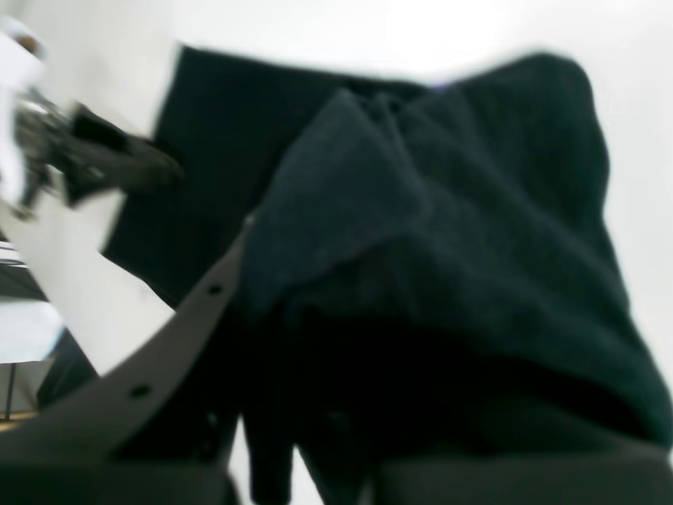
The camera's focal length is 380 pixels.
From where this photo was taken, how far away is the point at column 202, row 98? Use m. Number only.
0.334
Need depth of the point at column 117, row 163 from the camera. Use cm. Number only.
30.3
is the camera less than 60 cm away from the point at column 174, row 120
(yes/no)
yes
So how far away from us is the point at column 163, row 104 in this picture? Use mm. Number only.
356
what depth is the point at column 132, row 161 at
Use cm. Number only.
31.0
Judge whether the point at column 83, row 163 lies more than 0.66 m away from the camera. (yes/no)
no
